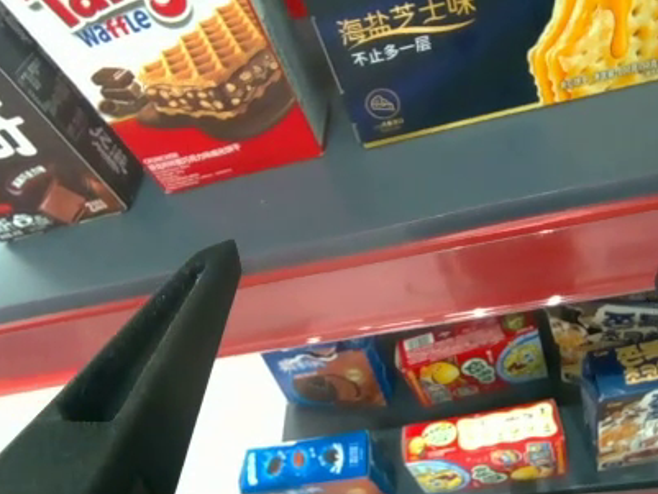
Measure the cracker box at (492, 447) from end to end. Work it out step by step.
Actual size: about 14.5 cm
Edges: (405, 464), (564, 435)
Size in the image = sqrt((564 - 405)^2 + (464 - 435)^2) = 162 px
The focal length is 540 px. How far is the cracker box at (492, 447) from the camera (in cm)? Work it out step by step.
Depth = focal length * actual size / size in the image = 540 * 14.5 / 162 = 48.3 cm
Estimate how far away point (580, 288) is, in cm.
22.5
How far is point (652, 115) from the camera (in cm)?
23.1
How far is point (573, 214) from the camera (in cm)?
20.9
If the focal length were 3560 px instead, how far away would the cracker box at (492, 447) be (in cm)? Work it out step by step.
Depth = focal length * actual size / size in the image = 3560 * 14.5 / 162 = 318.6 cm
